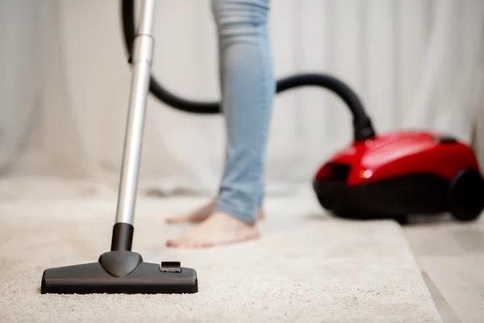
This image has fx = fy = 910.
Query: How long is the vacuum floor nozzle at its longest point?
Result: 0.27 m
